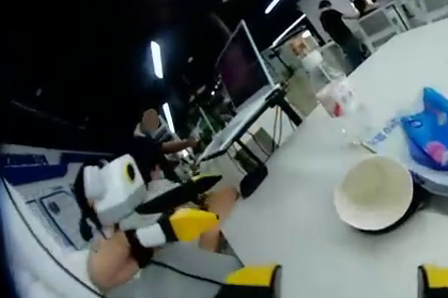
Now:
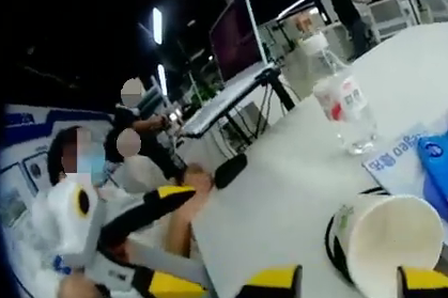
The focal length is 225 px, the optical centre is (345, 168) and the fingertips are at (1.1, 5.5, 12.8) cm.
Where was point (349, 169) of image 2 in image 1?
[352, 155]
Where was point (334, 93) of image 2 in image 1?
[332, 96]
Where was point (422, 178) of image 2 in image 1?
[408, 144]
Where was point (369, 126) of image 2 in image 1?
[366, 121]
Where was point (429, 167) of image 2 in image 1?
[412, 135]
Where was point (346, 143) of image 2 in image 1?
[350, 137]
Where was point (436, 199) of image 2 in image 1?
[419, 154]
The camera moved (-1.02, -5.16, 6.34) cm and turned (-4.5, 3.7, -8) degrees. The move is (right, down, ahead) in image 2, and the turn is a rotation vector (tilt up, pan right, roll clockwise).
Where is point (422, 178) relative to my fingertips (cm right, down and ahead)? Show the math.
In image 1: (408, 144)
Lens distortion: small
With the camera's turn undone = (408, 144) rotated by (4.5, -3.7, 8) degrees = (397, 135)
Disparity in y = 135 - 178 = -43 px
Pixels from centre = 135 - 168 = -33 px
Depth = (focal length · move down - pixels from centre · move ahead) / disparity = (225 · (-5.16) - (-33) · 6.34) / (-43) = (-1161 - (-209.22)) / (-43) = -951.78 / (-43) = 22.1 cm
Right of the camera ≈ 7.9 cm
Down from the camera ≈ 1.1 cm
From the fingertips = (right, down, depth) - fingertips = (7.9, 1.1, 22.1) - (1.1, 5.5, 12.8) = (6.8, -4.4, 9.3) cm
Between the fingers? no
